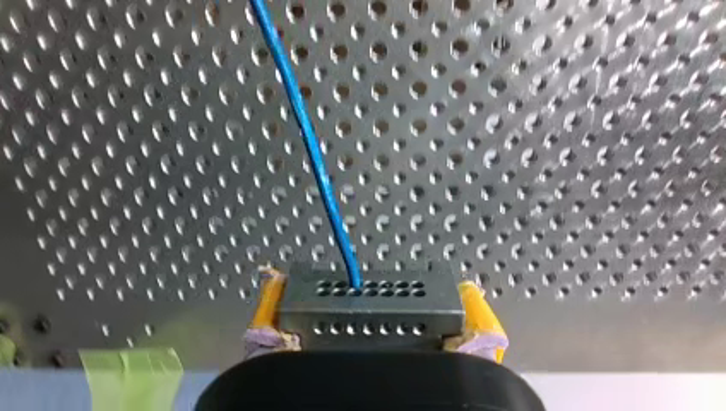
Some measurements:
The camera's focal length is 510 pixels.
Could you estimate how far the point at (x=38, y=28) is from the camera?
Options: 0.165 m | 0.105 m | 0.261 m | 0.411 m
0.261 m

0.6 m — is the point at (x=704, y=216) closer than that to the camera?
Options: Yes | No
Yes

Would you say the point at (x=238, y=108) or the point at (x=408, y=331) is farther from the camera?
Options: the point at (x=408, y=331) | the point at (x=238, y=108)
the point at (x=238, y=108)

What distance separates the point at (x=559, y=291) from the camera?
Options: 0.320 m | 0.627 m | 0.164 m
0.320 m

